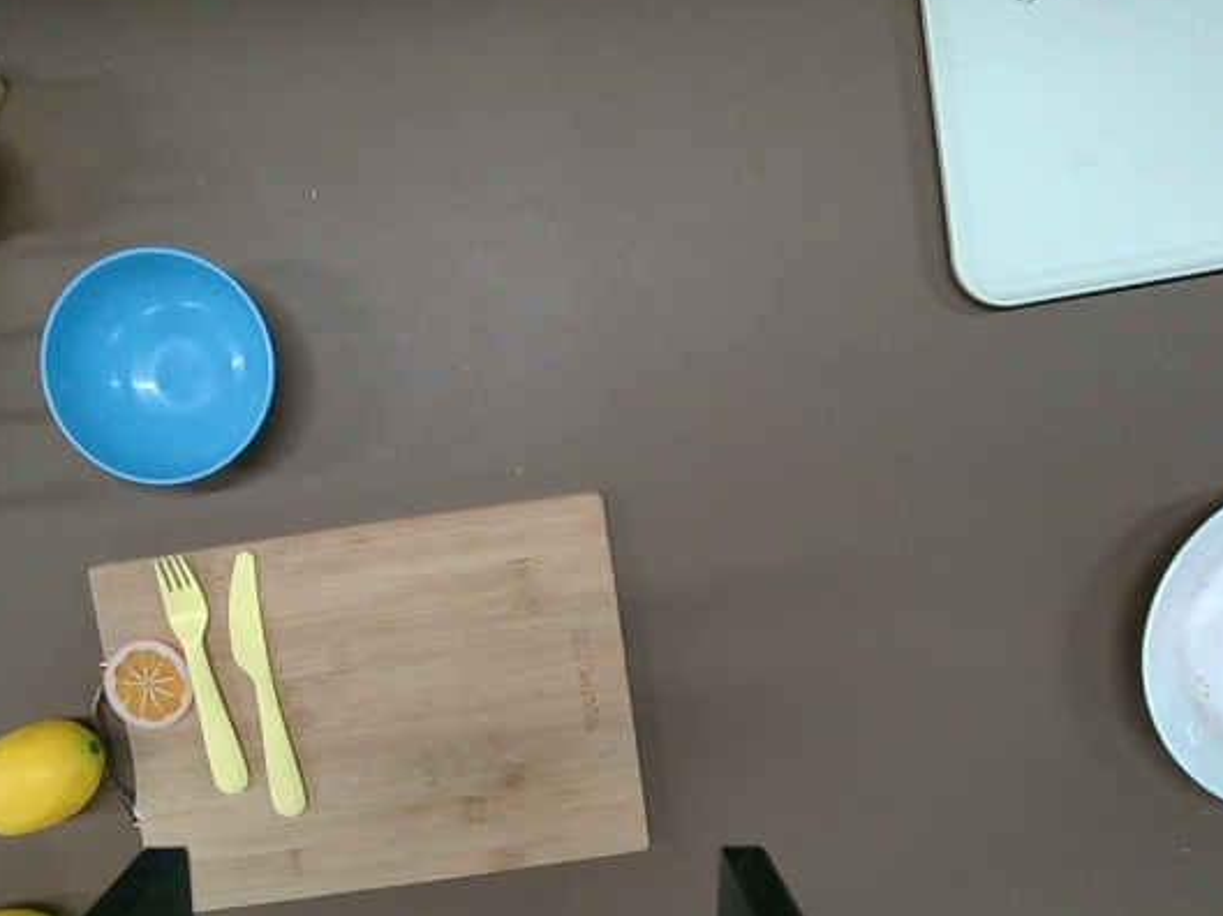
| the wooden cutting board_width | 321 mm |
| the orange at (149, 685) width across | 55 mm |
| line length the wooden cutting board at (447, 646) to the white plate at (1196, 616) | 485 mm |
